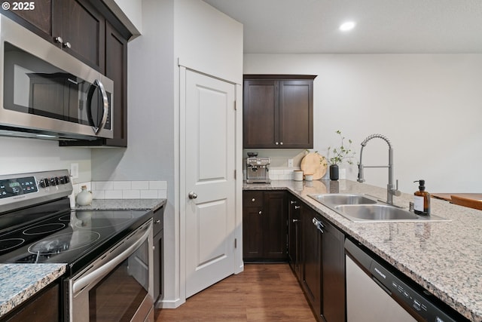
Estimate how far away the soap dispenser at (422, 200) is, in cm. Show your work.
Endpoints: (422, 179), (422, 215)
Real size ≈ 20.9 cm
Size in pixels = 215 - 179 = 36 px
Focal length ≈ 240 px
Distance = focal length × real size / size in pixels = 240 × 20.9 / 36 = 139.3 cm
